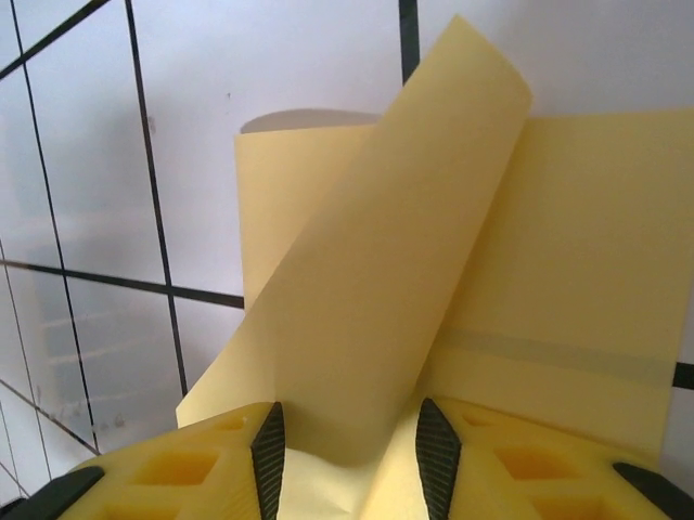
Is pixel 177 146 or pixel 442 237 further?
pixel 177 146

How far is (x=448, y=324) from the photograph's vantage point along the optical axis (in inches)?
3.40

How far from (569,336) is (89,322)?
0.208 meters

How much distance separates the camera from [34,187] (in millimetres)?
217

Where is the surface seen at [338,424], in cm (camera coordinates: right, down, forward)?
(-0.2, 3.5, 9.3)

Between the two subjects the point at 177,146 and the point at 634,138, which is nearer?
the point at 634,138

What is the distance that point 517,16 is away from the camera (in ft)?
0.225

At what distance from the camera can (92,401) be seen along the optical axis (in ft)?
0.722

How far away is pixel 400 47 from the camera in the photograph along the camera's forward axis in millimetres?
82

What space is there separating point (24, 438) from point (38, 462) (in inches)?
1.05

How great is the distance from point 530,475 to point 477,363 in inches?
0.88

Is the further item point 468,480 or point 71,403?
point 71,403

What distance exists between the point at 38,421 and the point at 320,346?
305 mm

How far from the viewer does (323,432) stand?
94 mm

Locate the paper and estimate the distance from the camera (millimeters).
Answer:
(378, 282), 81 millimeters

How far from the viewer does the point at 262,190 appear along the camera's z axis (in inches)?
4.32

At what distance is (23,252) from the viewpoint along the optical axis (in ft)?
0.806

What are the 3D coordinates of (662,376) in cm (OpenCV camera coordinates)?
(4.9, 1.7, 6.5)
